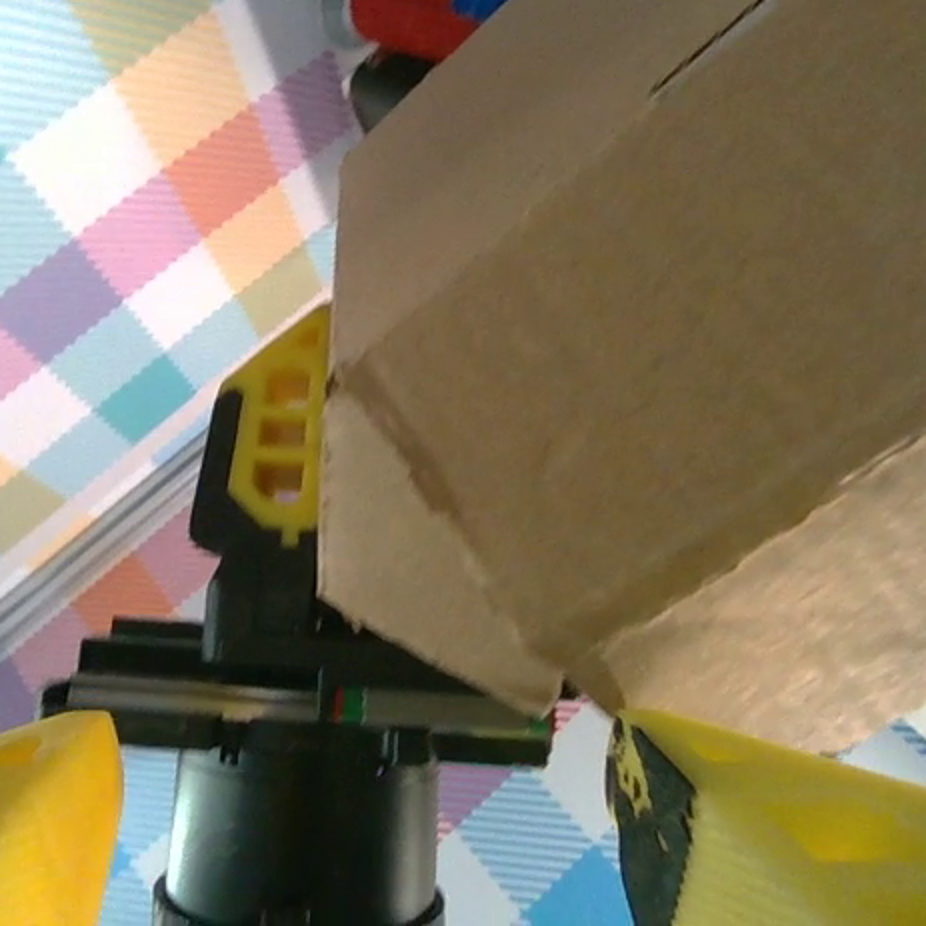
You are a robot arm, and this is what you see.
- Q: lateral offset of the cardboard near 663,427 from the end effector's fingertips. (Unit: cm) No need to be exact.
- right: 3 cm
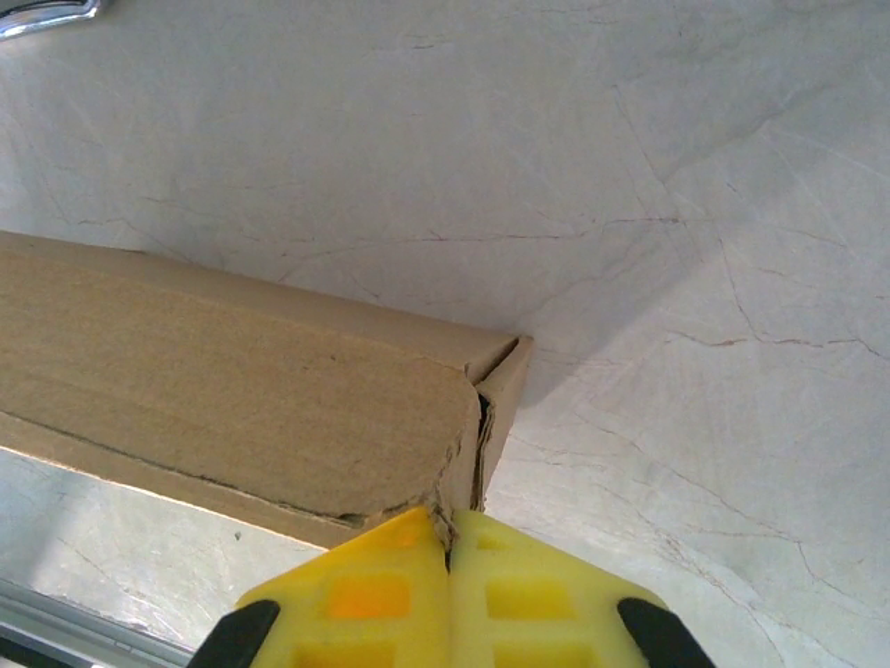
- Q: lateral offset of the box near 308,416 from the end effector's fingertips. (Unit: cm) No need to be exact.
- left: 3 cm
